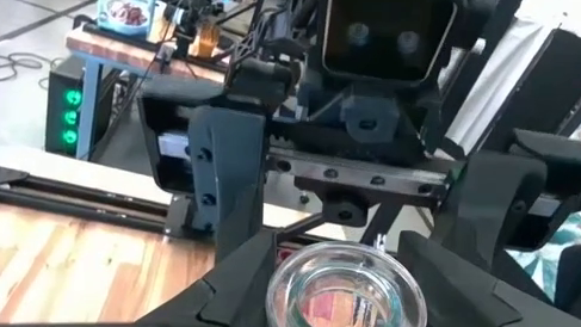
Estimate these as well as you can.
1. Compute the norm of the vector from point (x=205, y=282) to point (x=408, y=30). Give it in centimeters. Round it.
About 11 centimeters apart.
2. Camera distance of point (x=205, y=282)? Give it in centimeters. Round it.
The camera is 7 centimeters from point (x=205, y=282).
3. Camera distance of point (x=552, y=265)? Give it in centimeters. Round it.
I'd estimate 208 centimeters.
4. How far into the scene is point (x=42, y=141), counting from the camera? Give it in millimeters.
It's about 2362 millimeters away.
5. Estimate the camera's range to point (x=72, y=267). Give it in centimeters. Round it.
Point (x=72, y=267) sits about 62 centimeters away.
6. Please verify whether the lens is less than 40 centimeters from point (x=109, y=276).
No.
